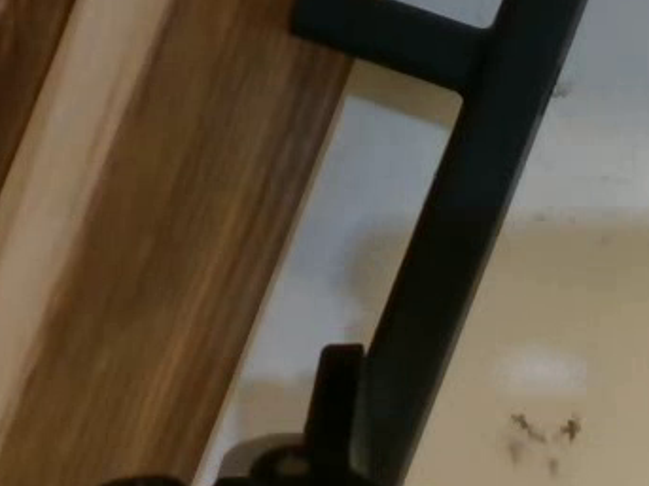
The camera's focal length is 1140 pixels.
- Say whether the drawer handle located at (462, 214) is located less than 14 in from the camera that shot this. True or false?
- true
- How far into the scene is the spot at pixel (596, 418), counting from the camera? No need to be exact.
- 11 in
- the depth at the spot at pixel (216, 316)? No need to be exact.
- 10 in
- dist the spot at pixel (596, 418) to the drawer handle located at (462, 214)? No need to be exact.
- 3 in
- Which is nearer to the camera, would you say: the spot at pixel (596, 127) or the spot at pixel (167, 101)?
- the spot at pixel (167, 101)
